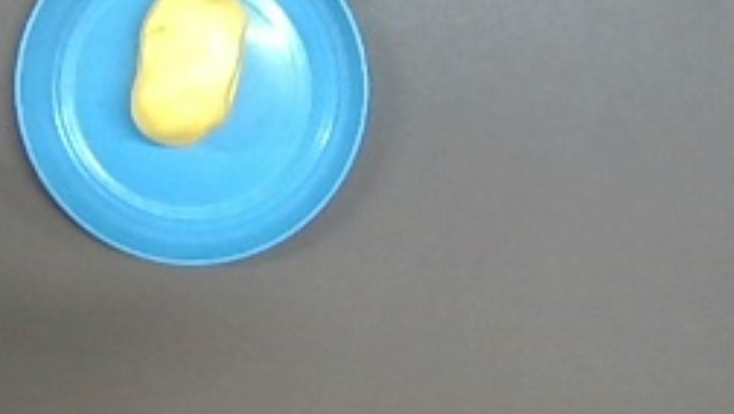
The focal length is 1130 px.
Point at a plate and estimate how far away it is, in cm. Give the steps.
Position in the image: (222, 196)
Opposite edges: (16, 88), (368, 88)
Size in pixels = 368 − 16 = 352 px
Actual size ≈ 20.0 cm
Distance from the camera = focal length × actual size / size in pixels = 1130 × 20.0 / 352 = 64.2 cm
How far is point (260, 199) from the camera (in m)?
0.653
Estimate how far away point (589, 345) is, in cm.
67.4
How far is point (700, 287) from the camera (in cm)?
67.3
